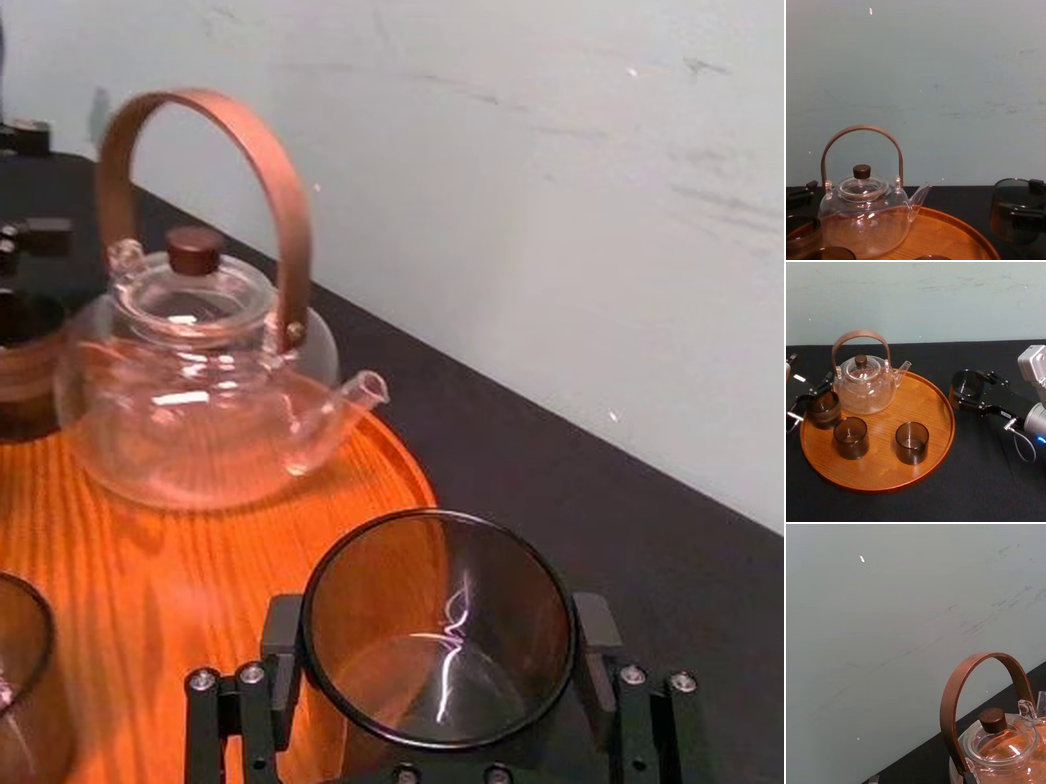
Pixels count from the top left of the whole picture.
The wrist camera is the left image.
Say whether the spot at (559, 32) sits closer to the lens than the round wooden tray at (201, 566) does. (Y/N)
N
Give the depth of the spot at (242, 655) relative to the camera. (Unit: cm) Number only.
28.6
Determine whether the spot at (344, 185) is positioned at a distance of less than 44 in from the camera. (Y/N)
Y
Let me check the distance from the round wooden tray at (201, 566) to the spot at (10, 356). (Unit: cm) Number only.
14.3
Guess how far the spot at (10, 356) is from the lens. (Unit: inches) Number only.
13.9
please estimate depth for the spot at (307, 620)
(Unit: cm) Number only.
17.2
